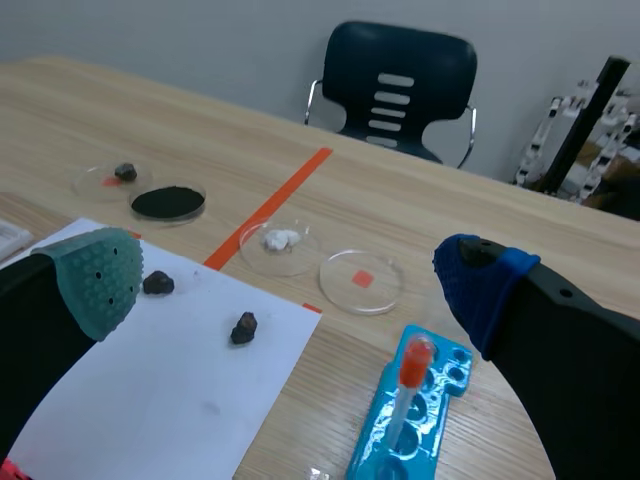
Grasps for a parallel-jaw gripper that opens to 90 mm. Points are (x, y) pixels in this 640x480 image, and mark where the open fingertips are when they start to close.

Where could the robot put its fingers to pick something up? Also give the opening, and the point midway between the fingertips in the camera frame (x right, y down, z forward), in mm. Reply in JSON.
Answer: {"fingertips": [[280, 263], [286, 225]], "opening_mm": 65, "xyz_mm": [-48, 6, 444]}

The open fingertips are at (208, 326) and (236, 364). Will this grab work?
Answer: No

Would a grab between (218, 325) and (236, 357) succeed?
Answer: No

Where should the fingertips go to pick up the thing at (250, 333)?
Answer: [[235, 317], [253, 350]]

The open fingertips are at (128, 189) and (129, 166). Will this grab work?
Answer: Yes

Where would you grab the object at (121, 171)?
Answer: [[101, 179], [151, 174]]

